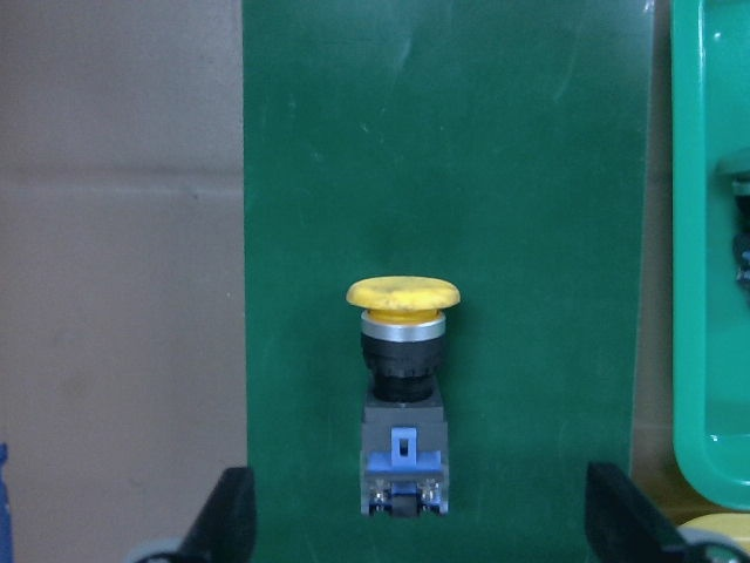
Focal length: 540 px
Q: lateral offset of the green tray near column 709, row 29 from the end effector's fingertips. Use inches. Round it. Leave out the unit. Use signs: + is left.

-6

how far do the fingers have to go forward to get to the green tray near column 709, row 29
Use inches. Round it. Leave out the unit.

4

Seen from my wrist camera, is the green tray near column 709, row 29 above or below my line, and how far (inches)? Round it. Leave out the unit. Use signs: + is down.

-7

